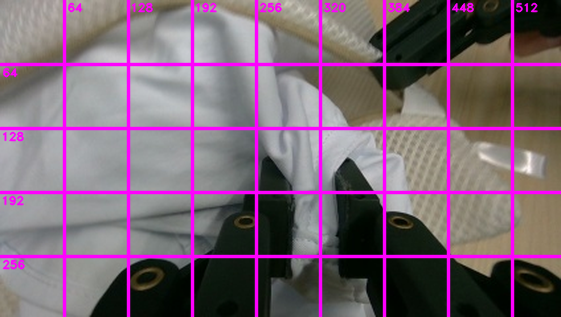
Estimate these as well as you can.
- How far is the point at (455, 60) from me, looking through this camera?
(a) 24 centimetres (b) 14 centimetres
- a
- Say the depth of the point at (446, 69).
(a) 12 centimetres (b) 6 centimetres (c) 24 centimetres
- c
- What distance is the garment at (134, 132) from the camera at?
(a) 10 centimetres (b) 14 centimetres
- a
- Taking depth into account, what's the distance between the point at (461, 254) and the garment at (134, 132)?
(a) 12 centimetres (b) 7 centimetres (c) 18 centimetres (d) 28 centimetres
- c
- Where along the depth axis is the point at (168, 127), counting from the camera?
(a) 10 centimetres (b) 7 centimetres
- a
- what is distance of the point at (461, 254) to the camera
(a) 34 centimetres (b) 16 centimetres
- b
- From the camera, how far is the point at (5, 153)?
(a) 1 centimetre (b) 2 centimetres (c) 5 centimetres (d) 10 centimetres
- d
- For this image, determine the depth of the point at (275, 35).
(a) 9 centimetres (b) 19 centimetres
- a
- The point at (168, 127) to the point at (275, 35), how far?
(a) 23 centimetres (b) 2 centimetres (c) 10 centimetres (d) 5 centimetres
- d
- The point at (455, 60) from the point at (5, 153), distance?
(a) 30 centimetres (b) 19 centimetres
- a
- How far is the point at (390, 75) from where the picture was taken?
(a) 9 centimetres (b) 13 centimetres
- b
